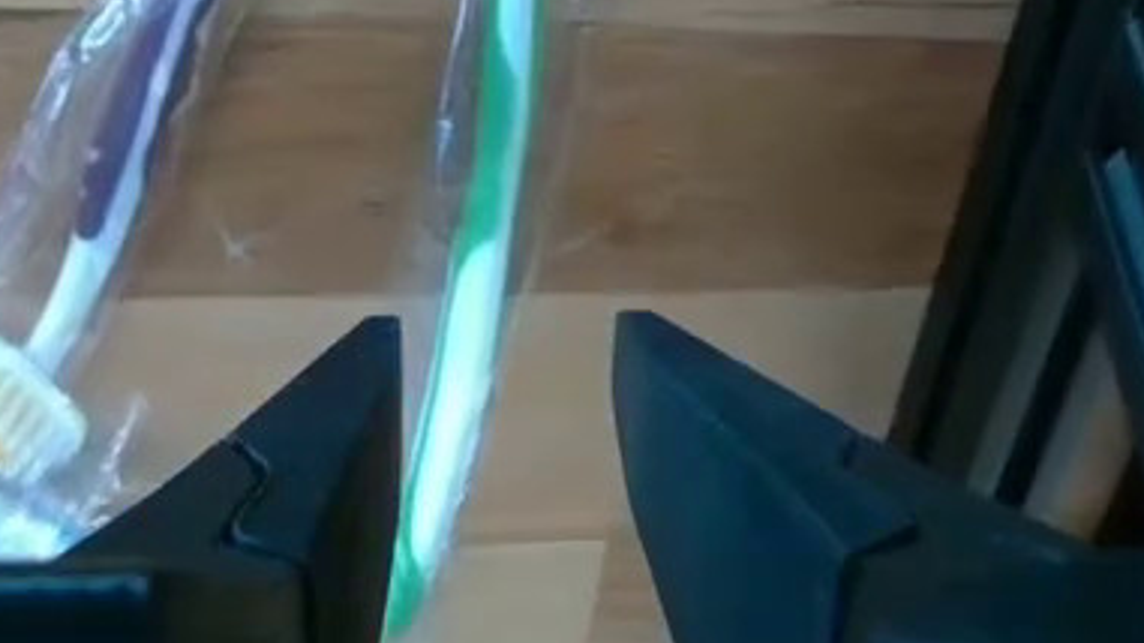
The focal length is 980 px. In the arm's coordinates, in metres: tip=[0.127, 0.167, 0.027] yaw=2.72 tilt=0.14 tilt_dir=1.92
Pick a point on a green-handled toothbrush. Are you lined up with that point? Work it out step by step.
Green-handled toothbrush: pixel (475, 181)
Spot straight below the gripper: (476, 187)
Offset right in the picture ≈ 0.000 m
Offset up in the picture ≈ 0.000 m
Picture right, in the arm's axes = (cos(yaw), sin(yaw)) = (cos(2.72), sin(2.72)) = (-0.912, 0.409)
Picture up, in the arm's axes = (-sin(yaw), cos(yaw)) = (-0.409, -0.912)
Move = offset right · picture right + offset up · picture up = 0.000 · (-0.912, 0.409) + 0.000 · (-0.409, -0.912) = (0.000, 0.000) m
Target = tip + move = (0.127, 0.167) + (0.000, 0.000) = (0.127, 0.167) m
Length of the move = √(0.000² + 0.000²) = 0.000 m
Lined up (within 0.02 m)? 0.000 < 0.02, so yes
